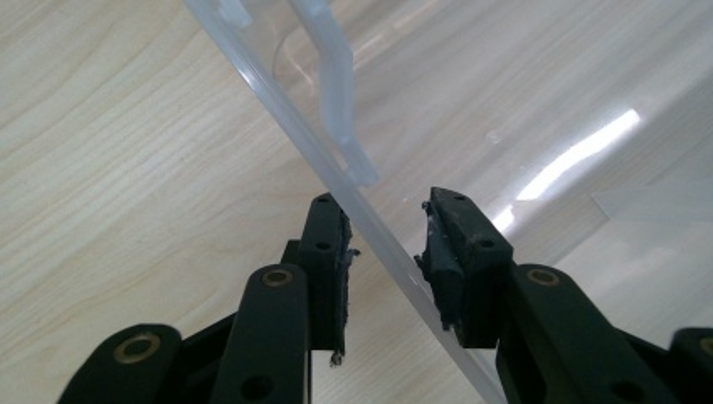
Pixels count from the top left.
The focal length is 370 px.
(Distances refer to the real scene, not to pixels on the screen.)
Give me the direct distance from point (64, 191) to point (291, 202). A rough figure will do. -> approximately 118 mm
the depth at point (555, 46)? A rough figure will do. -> approximately 188 mm
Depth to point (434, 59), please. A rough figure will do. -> approximately 188 mm
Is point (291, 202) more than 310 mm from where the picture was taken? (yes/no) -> no
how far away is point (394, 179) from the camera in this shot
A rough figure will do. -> approximately 184 mm
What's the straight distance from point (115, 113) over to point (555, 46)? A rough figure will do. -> approximately 231 mm
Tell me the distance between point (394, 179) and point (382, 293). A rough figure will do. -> approximately 57 mm
